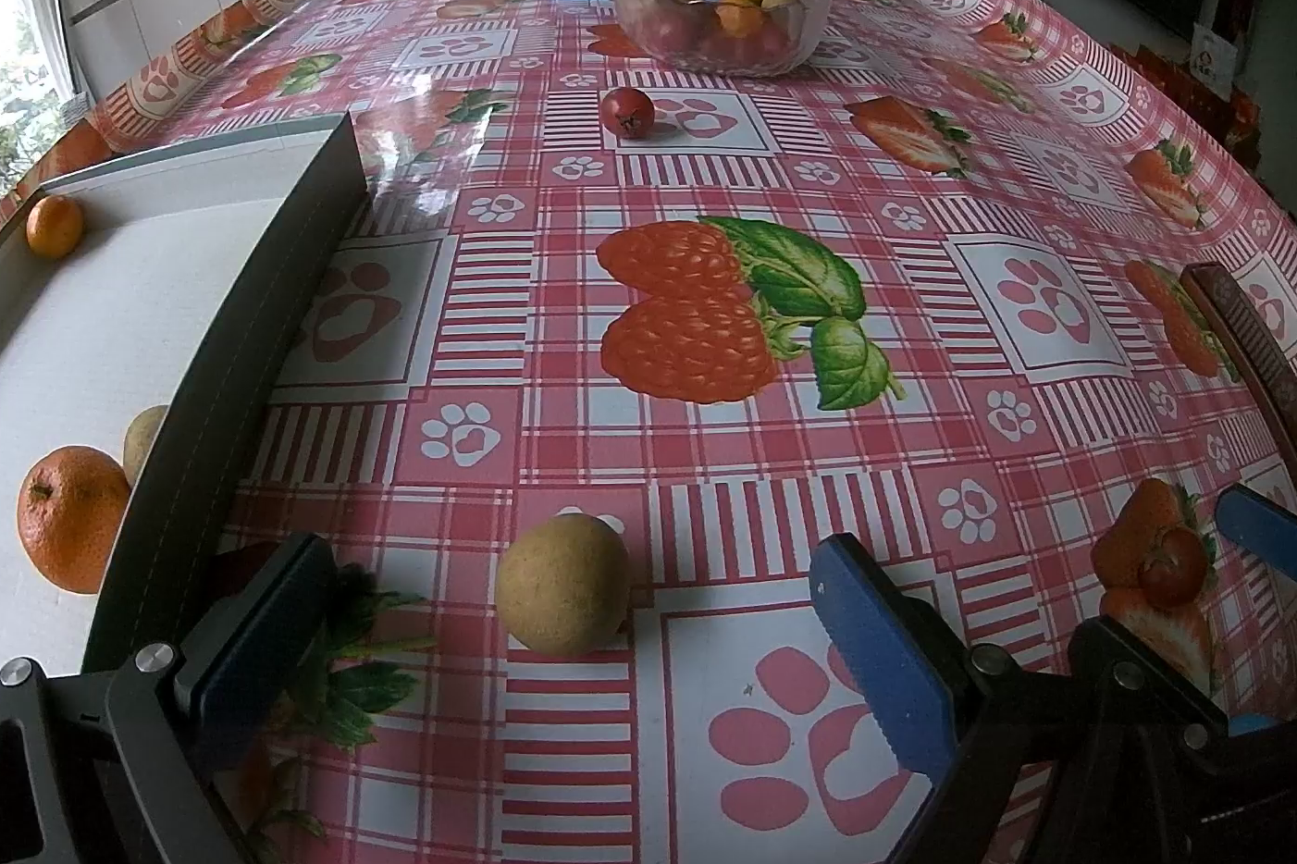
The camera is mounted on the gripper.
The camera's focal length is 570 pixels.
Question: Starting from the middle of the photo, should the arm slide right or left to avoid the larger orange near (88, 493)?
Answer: Right.

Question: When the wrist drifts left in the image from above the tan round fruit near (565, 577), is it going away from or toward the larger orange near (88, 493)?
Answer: Toward.

